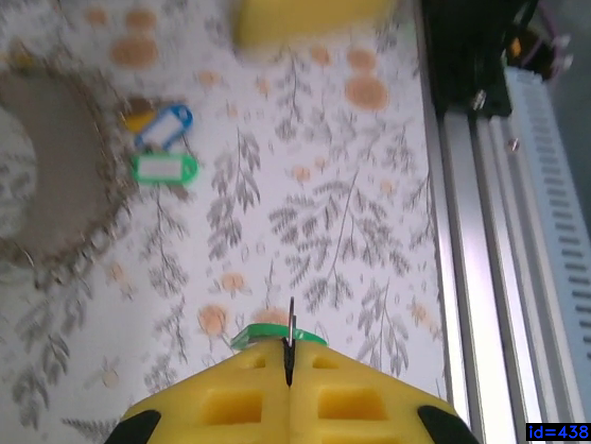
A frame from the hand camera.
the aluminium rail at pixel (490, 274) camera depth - 306 millimeters.
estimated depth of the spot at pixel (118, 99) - 317 millimeters.
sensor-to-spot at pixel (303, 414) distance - 63 millimeters.
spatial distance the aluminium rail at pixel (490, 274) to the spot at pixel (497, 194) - 71 millimeters.
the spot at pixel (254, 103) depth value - 338 millimeters.
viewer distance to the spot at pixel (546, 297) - 305 millimeters.
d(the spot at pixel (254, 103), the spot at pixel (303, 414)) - 305 millimeters.
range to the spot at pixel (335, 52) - 379 millimeters.
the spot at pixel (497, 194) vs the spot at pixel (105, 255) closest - The spot at pixel (105, 255).
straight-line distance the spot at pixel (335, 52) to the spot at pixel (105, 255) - 266 millimeters.
